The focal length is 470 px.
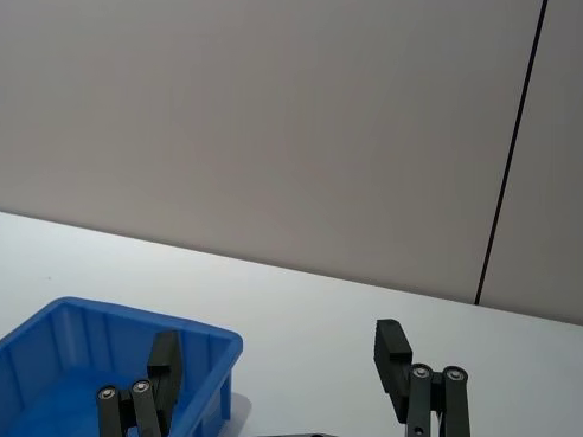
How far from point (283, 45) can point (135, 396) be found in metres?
0.472

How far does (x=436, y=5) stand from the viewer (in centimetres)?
47.5

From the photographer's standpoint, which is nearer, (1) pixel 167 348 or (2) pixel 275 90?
(1) pixel 167 348

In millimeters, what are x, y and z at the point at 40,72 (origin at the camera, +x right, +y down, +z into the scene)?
(-358, -209, 643)

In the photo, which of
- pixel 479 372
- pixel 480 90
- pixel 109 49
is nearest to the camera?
pixel 479 372

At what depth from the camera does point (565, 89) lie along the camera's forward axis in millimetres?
467

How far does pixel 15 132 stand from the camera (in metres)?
0.694

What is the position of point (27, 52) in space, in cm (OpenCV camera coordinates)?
(-37.4, -23.6, 63.8)

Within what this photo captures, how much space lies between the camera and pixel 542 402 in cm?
42.0

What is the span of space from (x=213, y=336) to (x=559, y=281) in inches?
15.69

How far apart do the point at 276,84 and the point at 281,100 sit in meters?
0.019

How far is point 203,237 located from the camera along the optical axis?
2.168 feet

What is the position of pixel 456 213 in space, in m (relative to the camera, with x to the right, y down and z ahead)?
(0.188, -0.005, 0.544)

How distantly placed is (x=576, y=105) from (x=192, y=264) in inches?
18.58

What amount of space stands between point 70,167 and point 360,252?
0.449 metres

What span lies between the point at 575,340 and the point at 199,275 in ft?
1.419

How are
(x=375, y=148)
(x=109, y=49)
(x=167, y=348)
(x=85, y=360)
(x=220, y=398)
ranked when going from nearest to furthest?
(x=167, y=348)
(x=220, y=398)
(x=85, y=360)
(x=375, y=148)
(x=109, y=49)

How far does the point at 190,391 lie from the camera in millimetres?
395

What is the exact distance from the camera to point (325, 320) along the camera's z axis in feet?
1.701

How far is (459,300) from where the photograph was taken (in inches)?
22.86

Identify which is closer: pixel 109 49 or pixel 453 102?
pixel 453 102

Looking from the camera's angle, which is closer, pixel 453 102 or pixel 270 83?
pixel 453 102

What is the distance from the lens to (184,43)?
22.34 inches
